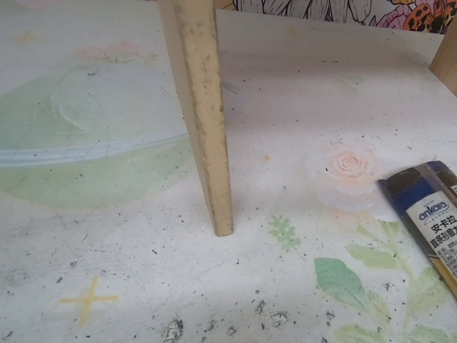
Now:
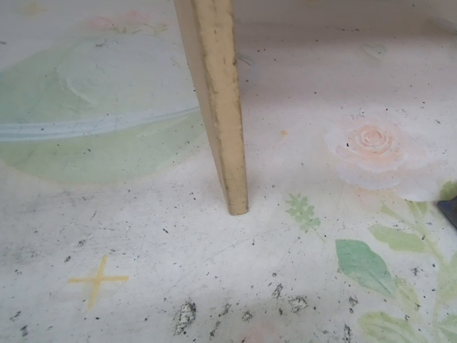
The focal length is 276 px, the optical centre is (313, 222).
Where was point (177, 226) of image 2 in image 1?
[165, 247]
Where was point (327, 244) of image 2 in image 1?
[307, 262]
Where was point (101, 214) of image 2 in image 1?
[92, 237]
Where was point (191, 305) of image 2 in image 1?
[178, 322]
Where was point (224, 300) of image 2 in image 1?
[210, 316]
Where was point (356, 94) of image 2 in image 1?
[335, 121]
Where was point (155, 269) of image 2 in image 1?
[144, 288]
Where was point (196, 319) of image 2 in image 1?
[183, 335]
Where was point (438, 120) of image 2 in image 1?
[410, 146]
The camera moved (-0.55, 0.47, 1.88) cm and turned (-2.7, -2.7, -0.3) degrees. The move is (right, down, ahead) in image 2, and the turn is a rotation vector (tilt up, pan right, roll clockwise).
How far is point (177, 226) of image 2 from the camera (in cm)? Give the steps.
Same point in image 1: (165, 247)
Lens distortion: small
With the camera's turn undone = (165, 247) rotated by (2.7, 2.7, 0.3) degrees = (182, 233)
Disparity in y = 233 - 226 = 7 px, too small to triangulate
Depth ≈ 19.8 cm
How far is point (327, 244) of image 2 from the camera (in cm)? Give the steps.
Same point in image 1: (307, 262)
Lens distortion: small
With the camera's turn undone = (307, 262) rotated by (2.7, 2.7, 0.3) degrees = (320, 249)
Disparity in x = 320 - 327 = -7 px, too small to triangulate
Depth ≈ 20.8 cm
